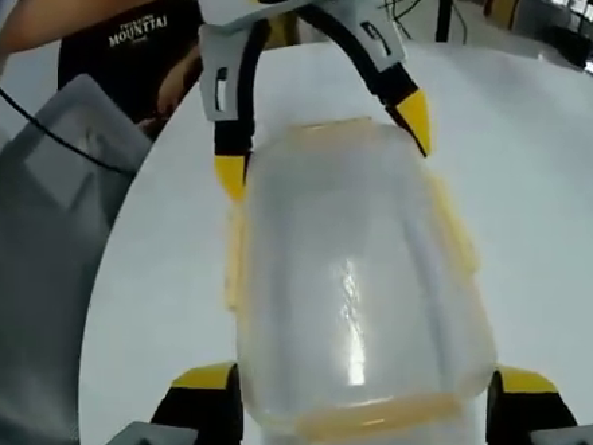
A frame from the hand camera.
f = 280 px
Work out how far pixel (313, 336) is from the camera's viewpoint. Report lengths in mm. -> Looks like 121 millimetres.
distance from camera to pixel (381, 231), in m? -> 0.146 metres.
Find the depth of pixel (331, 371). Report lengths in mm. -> Roughly 107 millimetres from the viewpoint.
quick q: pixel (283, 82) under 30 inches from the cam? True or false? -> true
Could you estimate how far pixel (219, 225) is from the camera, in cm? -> About 25.1 centimetres.
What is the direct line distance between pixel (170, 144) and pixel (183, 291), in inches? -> 9.1 inches or so.
